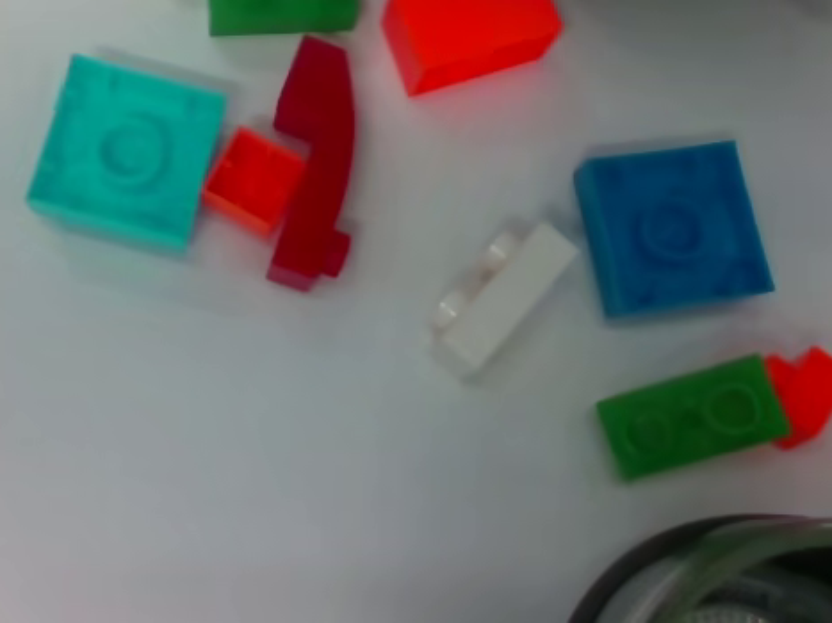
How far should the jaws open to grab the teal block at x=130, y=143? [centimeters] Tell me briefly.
In reality, the teal block at x=130, y=143 is 3.1 centimetres wide.

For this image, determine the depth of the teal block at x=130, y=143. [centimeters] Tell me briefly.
Relative to the camera, the teal block at x=130, y=143 sits at a depth of 20.9 centimetres.

